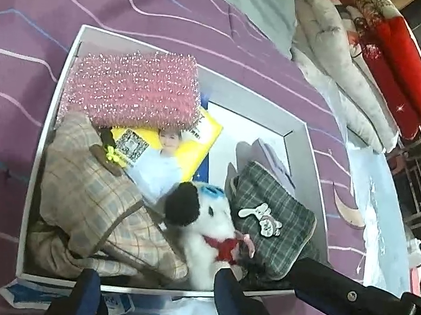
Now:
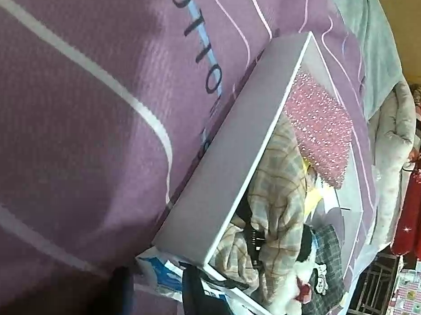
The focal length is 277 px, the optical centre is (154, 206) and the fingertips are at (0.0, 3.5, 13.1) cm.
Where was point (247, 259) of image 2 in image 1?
[66, 254]
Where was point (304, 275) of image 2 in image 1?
[222, 230]
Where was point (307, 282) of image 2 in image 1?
[229, 235]
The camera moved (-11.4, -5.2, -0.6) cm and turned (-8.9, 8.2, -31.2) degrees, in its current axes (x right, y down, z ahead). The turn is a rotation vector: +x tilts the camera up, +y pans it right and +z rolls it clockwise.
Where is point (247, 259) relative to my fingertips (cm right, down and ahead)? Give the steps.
Same point in image 1: (66, 254)
Lens distortion: small
With the camera's turn undone = (66, 254) rotated by (8.9, -8.2, 31.2) degrees = (20, 148)
Shift in x = 20 - 247 = -227 px
Pixels from centre = 20 - 154 = -134 px
Depth = (focal length × move right - pixels from centre × move ahead) / shift = (277 × (-11.4) - (-134) × (-0.6)) / (-227) = (-3157.8 - 80.4) / (-227) = -3238.2 / (-227) = 14.3 cm
Right of the camera ≈ 5.1 cm
Down from the camera ≈ 2.9 cm
Offset = (right, down, depth) - fingertips = (5.1, 2.9, 14.3) - (0.0, 3.5, 13.1) = (5.1, -0.6, 1.2) cm
Between the fingers? no
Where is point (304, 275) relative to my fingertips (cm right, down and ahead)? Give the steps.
Same point in image 1: (222, 230)
Lens distortion: too large to triangulate
Depth by eye ≈ 19.4 cm
Right of the camera ≈ 12.1 cm
Down from the camera ≈ 5.6 cm
Offset = (right, down, depth) - fingertips = (12.1, 5.6, 19.4) - (0.0, 3.5, 13.1) = (12.1, 2.1, 6.3) cm
Between the fingers? no
